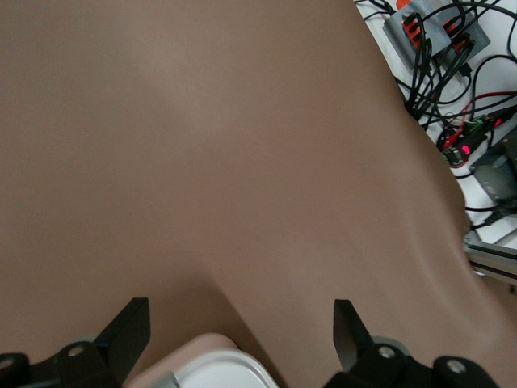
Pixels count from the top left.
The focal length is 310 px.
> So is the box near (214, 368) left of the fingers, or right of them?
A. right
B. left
B. left
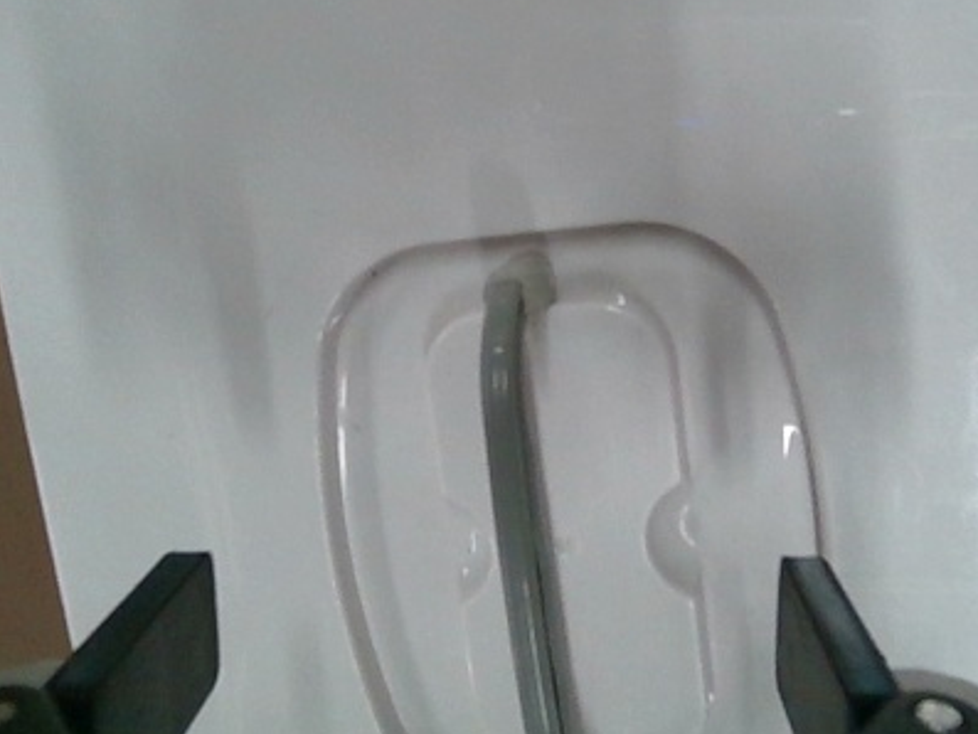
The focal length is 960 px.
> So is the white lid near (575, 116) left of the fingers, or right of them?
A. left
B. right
B. right
